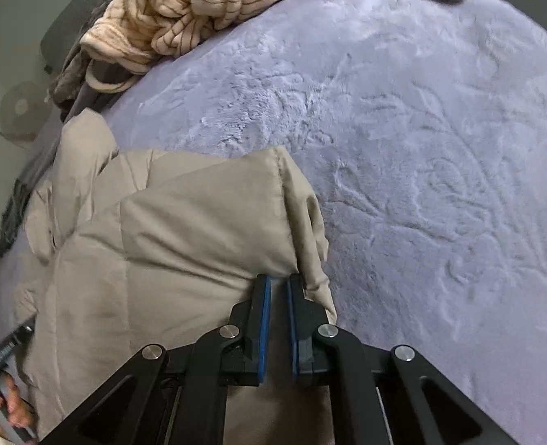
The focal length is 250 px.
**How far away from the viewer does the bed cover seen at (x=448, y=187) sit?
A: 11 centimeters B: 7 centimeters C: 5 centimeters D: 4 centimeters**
A

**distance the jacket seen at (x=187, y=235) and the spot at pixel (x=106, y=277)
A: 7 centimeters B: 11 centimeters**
A

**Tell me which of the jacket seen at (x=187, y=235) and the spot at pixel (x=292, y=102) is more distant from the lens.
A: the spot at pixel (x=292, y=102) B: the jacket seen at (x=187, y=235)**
A

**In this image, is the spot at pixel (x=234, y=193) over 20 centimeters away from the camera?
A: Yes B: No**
B

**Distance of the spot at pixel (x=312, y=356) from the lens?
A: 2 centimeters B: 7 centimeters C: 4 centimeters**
B

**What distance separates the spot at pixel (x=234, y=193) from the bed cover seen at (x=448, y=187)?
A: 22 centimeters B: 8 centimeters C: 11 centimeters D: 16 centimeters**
C

